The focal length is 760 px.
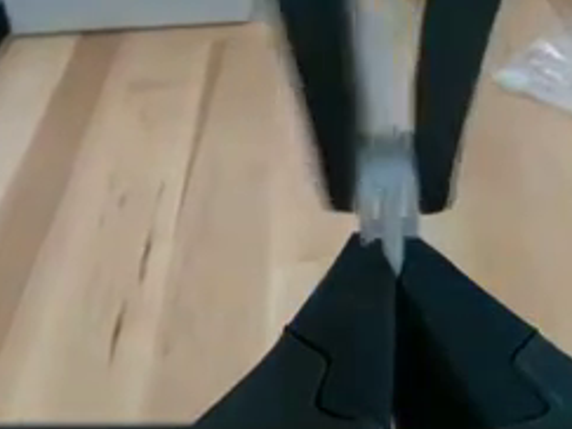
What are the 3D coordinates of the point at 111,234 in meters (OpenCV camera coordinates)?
(-0.078, 0.008, 0.351)

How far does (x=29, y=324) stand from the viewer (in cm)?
31.5

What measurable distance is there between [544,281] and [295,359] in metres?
0.258

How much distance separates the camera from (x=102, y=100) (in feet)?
1.432

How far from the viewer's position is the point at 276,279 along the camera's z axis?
320 mm

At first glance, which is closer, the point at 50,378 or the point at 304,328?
the point at 304,328

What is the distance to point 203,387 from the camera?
284 millimetres

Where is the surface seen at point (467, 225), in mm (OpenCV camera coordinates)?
(80, 4, 334)

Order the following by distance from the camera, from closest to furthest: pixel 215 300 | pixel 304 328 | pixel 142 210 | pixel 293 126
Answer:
pixel 304 328 < pixel 215 300 < pixel 142 210 < pixel 293 126

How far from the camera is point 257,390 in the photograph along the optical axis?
2.54 inches

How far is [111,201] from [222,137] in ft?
0.221

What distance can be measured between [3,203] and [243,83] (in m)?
0.146

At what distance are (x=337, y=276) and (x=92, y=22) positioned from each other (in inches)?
17.41

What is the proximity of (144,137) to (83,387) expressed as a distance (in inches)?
6.09

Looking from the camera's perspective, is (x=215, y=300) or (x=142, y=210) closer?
(x=215, y=300)

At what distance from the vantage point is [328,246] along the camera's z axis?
333 millimetres

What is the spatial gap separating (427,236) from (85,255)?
149 mm

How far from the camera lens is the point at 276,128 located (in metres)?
0.400

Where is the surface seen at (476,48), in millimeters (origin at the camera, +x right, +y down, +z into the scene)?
(25, -22, 97)

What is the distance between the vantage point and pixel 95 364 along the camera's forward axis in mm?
296

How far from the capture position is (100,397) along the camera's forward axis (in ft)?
0.936

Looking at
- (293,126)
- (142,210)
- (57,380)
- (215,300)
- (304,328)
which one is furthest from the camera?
(293,126)

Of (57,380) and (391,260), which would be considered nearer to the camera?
(391,260)
